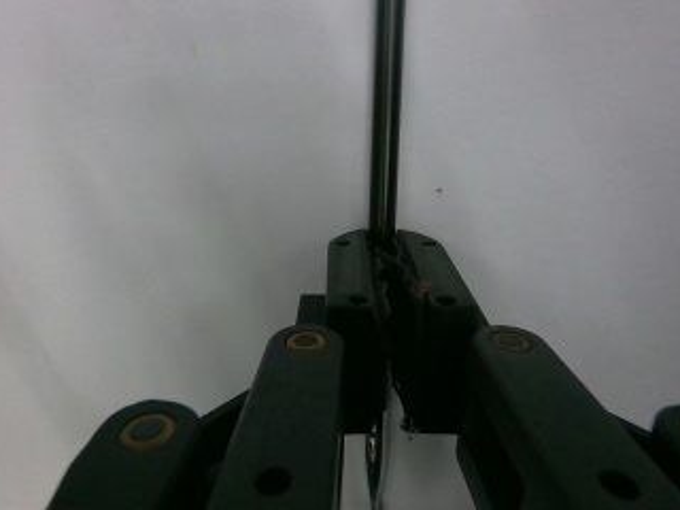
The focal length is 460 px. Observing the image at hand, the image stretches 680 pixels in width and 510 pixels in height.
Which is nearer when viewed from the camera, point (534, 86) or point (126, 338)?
point (534, 86)

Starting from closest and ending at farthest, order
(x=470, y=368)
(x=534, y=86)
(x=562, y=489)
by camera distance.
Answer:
(x=562, y=489) → (x=470, y=368) → (x=534, y=86)

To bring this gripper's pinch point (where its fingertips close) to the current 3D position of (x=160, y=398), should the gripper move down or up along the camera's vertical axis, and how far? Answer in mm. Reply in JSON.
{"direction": "down", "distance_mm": 32}

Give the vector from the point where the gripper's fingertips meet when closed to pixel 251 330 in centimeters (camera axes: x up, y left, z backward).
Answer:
(-1.2, 3.1, -0.3)

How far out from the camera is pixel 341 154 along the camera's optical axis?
10.3 centimetres

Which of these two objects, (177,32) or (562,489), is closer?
(562,489)

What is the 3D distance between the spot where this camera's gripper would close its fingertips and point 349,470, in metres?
0.05

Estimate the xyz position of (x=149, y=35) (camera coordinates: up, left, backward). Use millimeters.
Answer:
(49, 43, -103)

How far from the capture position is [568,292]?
10.2 cm

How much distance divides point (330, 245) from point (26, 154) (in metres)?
0.08

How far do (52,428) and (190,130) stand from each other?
99 mm

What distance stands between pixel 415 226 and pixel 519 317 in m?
0.03

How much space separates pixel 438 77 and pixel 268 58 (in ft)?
0.12

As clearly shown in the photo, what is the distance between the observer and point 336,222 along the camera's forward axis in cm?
10.7

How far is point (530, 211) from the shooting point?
0.10 meters

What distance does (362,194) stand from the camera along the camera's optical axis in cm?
10.4

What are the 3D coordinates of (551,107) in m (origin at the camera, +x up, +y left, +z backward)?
(0.030, -0.043, -0.094)

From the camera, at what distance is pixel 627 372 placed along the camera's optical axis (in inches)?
4.11

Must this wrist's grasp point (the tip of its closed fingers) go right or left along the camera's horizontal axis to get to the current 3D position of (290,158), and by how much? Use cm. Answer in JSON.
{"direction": "left", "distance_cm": 2.0}

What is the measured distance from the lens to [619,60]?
0.295ft

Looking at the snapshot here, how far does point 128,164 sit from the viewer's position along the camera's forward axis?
0.11 m

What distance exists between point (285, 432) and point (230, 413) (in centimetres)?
1.8

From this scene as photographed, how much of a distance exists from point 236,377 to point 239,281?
0.03 m

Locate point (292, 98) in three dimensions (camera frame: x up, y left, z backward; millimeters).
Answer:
(34, 11, -102)

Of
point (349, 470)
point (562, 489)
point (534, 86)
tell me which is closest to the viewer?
point (562, 489)

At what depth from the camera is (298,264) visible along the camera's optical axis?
11.1cm

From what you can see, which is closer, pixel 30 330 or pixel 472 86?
pixel 472 86
